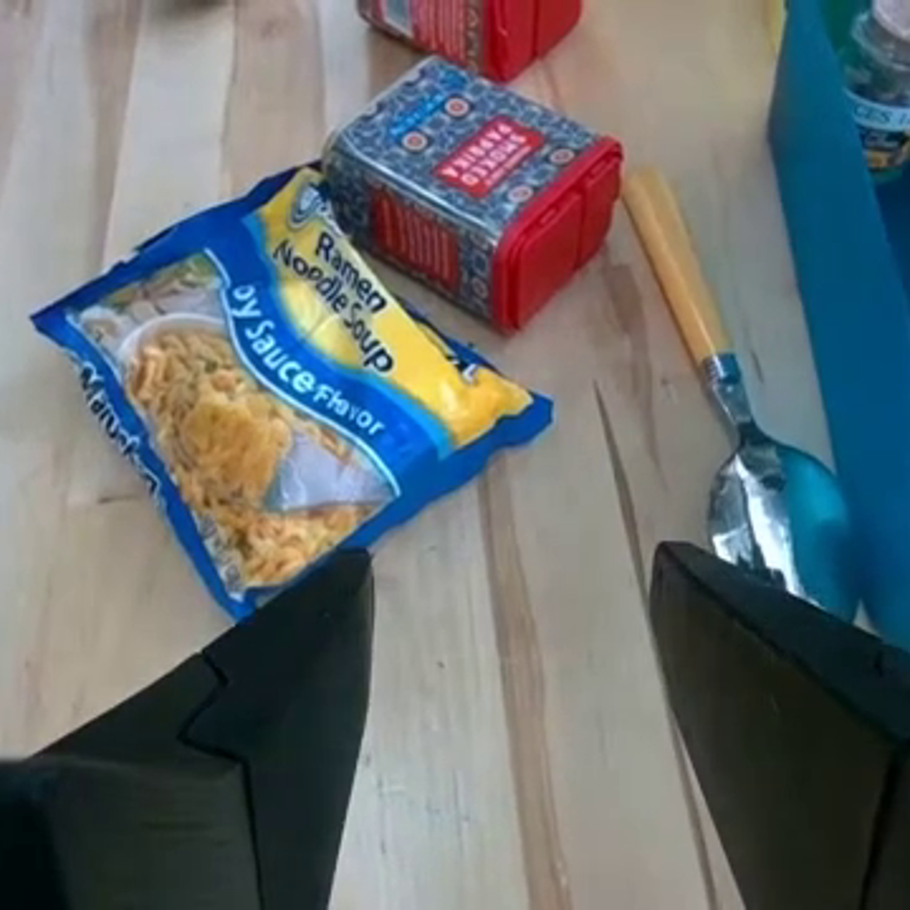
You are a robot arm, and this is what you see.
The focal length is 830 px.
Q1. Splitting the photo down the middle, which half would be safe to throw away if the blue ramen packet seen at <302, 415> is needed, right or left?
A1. right

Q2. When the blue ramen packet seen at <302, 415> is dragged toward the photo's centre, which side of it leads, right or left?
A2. right

